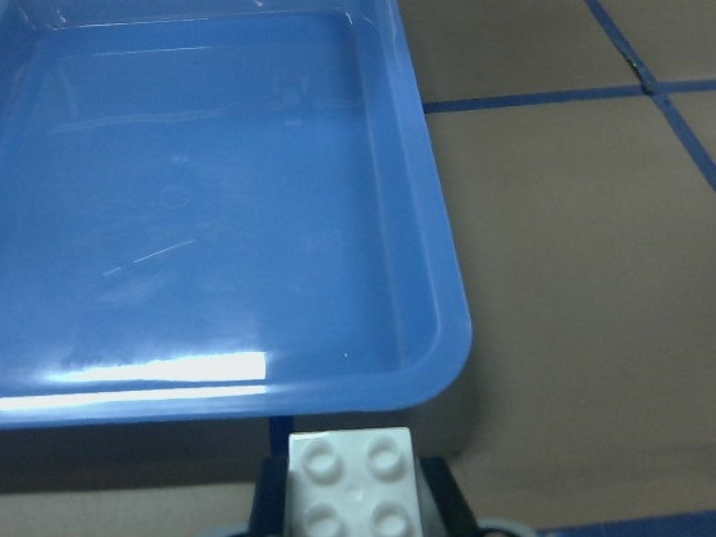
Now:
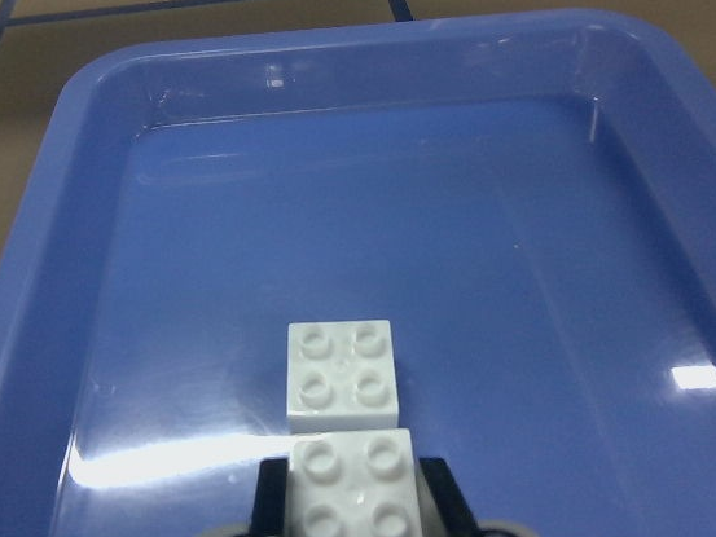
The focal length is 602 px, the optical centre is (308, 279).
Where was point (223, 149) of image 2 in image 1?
[100, 42]
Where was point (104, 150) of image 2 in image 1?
[17, 38]
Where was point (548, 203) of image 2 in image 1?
[295, 73]
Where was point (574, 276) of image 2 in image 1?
[295, 111]
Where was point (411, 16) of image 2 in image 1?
out of view
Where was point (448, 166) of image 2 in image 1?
[241, 52]
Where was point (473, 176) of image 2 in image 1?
[255, 58]
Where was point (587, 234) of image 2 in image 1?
[312, 90]
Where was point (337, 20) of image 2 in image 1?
out of view
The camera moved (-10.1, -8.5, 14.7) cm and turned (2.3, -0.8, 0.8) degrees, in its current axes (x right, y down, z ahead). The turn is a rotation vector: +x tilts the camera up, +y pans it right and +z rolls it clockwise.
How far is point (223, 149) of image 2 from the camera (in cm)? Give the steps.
Match in image 1: (100, 42)
Lens distortion: small
Without the rotation = (100, 42) rotated by (-2.3, 0.8, -0.8) degrees = (109, 73)
Disparity in x = 109 - 223 = -114 px
Pixels from centre = 109 - 308 = -199 px
Depth = (focal length · move right - pixels from centre · move ahead) / disparity = (602 · (-10.1) - (-199) · 14.7) / (-114) = (-6080.2 - (-2925.3)) / (-114) = -3154.9 / (-114) = 27.7 cm
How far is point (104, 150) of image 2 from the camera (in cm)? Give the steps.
Match in image 1: (17, 38)
Lens distortion: small
Without the rotation = (17, 38) rotated by (-2.3, 0.8, -0.8) degrees = (28, 71)
Disparity in y = 71 - 150 = -79 px
Pixels from centre = 71 - 279 = -208 px
Depth = (focal length · move down - pixels from centre · move ahead) / disparity = (602 · (-8.5) - (-208) · 14.7) / (-79) = (-5117 - (-3057.6)) / (-79) = -2059.4 / (-79) = 26.1 cm
